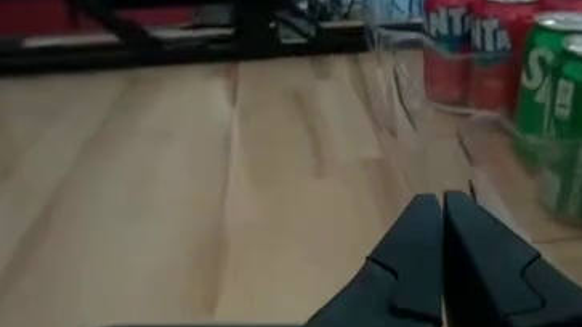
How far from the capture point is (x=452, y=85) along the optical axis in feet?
1.737

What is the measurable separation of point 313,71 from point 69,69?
323 mm

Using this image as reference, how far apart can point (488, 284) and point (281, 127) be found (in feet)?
1.547

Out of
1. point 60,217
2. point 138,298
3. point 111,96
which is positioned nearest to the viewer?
point 138,298

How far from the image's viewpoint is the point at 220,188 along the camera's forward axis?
0.441 metres

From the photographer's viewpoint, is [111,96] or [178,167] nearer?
[178,167]

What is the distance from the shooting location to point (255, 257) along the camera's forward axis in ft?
1.182

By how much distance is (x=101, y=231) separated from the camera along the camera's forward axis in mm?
403

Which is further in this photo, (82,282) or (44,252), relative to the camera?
(44,252)

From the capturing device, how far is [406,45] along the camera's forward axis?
2.397 ft

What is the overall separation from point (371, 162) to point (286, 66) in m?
0.287

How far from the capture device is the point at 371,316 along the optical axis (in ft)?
0.195

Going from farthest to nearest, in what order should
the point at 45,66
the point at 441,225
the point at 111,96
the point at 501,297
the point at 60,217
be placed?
the point at 45,66, the point at 111,96, the point at 60,217, the point at 441,225, the point at 501,297

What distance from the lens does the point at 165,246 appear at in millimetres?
382

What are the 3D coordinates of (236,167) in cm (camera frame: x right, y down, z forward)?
(-4.5, 0.3, 46.8)

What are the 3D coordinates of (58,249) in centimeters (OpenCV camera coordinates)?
(-15.6, 5.8, 39.2)

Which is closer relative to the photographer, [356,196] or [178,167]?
[356,196]

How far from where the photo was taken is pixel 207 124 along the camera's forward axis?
1.820 ft

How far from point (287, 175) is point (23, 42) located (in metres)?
0.548

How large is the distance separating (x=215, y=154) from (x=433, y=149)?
199mm

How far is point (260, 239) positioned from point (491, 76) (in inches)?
10.36

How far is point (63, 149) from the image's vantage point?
0.529 meters

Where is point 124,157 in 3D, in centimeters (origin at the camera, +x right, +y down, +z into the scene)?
(-14.7, -0.6, 50.1)
